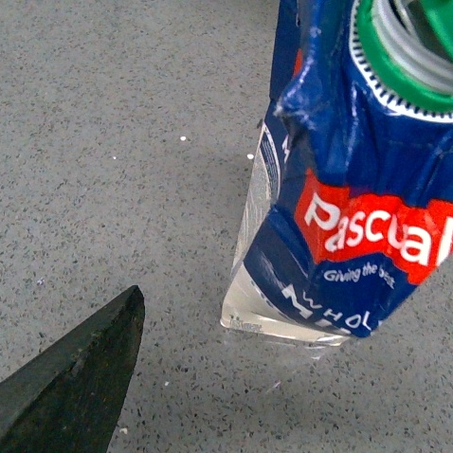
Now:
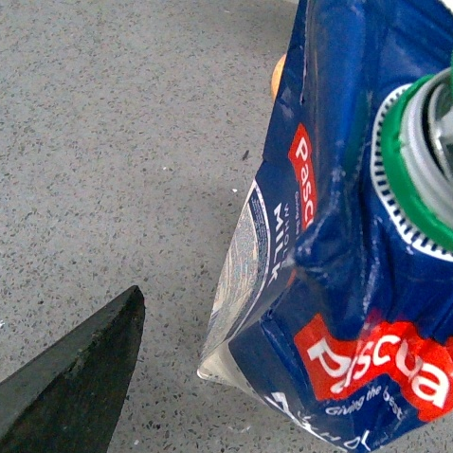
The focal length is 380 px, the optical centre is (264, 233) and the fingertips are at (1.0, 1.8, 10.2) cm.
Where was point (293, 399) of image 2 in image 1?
[298, 283]
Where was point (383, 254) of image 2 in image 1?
[363, 116]
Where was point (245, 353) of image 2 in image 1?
[257, 259]
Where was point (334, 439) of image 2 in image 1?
[336, 317]
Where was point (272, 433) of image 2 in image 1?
[293, 376]
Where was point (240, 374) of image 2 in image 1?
[255, 288]
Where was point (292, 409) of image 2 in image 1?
[298, 297]
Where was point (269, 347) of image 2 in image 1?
[276, 238]
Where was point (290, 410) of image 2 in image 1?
[297, 300]
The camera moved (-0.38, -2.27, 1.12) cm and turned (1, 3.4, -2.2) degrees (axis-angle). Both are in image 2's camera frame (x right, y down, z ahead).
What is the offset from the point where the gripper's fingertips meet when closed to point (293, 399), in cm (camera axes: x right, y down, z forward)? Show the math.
Match in image 1: (298, 283)
Lens distortion: small
With the camera's turn undone = (298, 283) rotated by (-1, -3.4, 2.2) degrees = (273, 290)
Shift in y = 290 - 399 = -109 px
Pixels from centre = 290 - 233 = 57 px
Depth = (focal length × move down - pixels from centre × move ahead) / shift = (380 × (-2.27) - 57 × 1.12) / (-109) = (-862.6 - 63.84) / (-109) = -926.44 / (-109) = 8.5 cm
Right of the camera = (x - centre x) × depth / focal length = (293 - 264) × 8.5 / 380 = 0.6 cm
Down from the camera = (y - centre y) × depth / focal length = (399 - 233) × 8.5 / 380 = 3.7 cm
Offset = (right, down, depth) - fingertips = (0.6, 3.7, 8.5) - (1.0, 1.8, 10.2) = (-0.4, 1.9, -1.7) cm
Between the fingers? yes
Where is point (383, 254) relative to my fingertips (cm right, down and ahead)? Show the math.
Match in image 1: (363, 116)
Lens distortion: small
With the camera's turn undone = (363, 116) rotated by (-1, -3.4, 2.2) degrees = (343, 128)
Shift in y = 128 - 254 = -126 px
Pixels from centre = 128 - 233 = -105 px
Depth = (focal length × move down - pixels from centre × move ahead) / shift = (380 × (-2.27) - (-105) × 1.12) / (-126) = (-862.6 - (-117.6)) / (-126) = -745 / (-126) = 5.9 cm
Right of the camera = (x - centre x) × depth / focal length = (383 - 264) × 5.9 / 380 = 1.8 cm
Down from the camera = (y - centre y) × depth / focal length = (254 - 233) × 5.9 / 380 = 0.3 cm
Offset = (right, down, depth) - fingertips = (1.8, 0.3, 5.9) - (1.0, 1.8, 10.2) = (0.8, -1.5, -4.3) cm
Between the fingers? no
